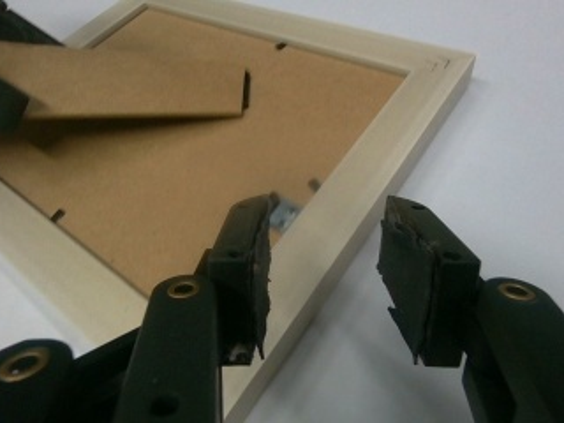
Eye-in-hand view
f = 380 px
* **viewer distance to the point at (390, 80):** 19.0 cm
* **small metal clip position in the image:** (289, 212)
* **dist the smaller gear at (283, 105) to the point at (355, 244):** no smaller gear in view
